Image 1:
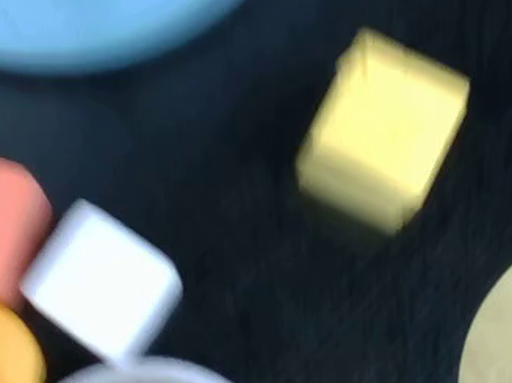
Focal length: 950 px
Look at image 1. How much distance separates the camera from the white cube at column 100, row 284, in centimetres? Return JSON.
{"answer_cm": 28.4}
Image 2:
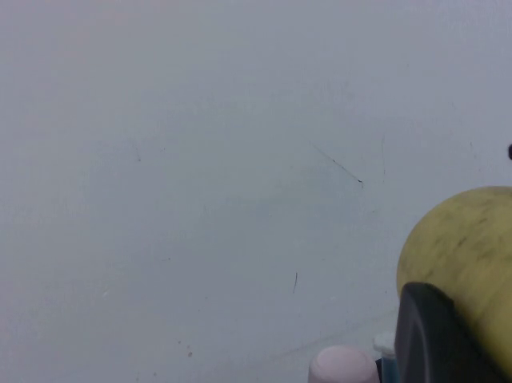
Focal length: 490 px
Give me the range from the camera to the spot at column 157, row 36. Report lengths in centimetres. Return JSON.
{"answer_cm": 42.6}
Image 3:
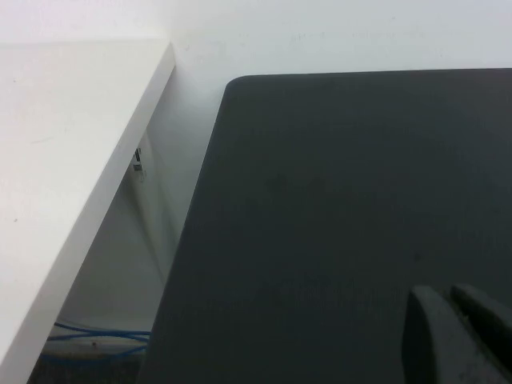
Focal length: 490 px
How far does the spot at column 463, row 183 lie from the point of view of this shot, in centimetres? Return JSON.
{"answer_cm": 47.0}
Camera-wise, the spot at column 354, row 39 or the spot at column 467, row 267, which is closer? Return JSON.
{"answer": "spot at column 467, row 267"}
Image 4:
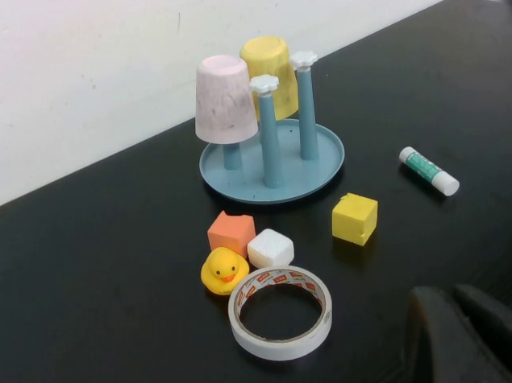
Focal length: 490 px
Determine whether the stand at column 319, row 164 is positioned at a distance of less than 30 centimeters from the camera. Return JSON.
{"answer": false}
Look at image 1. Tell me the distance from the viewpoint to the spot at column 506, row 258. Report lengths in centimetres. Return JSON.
{"answer_cm": 32.3}
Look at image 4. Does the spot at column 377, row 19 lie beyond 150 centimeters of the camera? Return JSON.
{"answer": false}
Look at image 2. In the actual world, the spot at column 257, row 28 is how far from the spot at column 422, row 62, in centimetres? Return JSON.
{"answer_cm": 15.6}
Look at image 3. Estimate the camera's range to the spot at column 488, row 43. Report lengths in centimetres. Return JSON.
{"answer_cm": 57.6}
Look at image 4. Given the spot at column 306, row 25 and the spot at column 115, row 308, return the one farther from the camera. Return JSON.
{"answer": "spot at column 306, row 25"}
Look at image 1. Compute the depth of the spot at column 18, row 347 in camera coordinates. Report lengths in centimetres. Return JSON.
{"answer_cm": 28.7}
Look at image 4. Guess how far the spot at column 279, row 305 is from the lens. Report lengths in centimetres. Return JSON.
{"answer_cm": 45.8}
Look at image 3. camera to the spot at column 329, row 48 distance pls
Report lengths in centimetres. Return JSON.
{"answer_cm": 58.0}
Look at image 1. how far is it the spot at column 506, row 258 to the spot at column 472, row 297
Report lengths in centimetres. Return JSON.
{"answer_cm": 1.8}
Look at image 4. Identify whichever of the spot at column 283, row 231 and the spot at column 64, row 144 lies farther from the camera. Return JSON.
{"answer": "spot at column 64, row 144"}
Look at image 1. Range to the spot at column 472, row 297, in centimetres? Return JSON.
{"answer_cm": 32.0}
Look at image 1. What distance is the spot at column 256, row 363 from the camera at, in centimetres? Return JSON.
{"answer_cm": 30.9}
